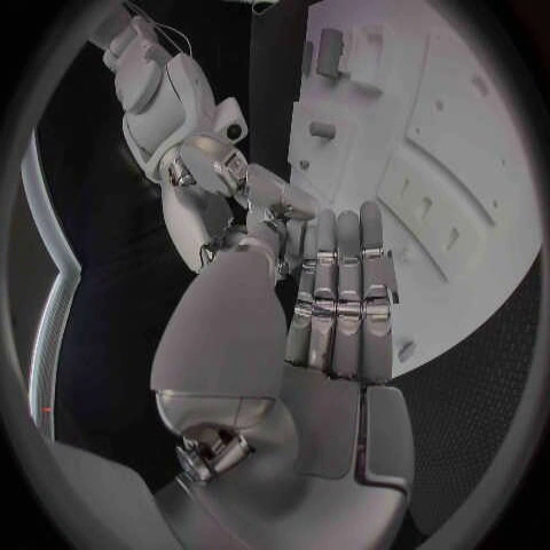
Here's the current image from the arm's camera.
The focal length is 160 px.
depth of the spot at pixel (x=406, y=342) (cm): 16.6
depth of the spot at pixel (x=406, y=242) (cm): 14.6
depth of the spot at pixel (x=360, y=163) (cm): 17.1
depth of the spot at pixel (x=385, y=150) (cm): 13.4
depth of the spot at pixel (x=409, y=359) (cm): 16.3
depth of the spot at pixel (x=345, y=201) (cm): 21.8
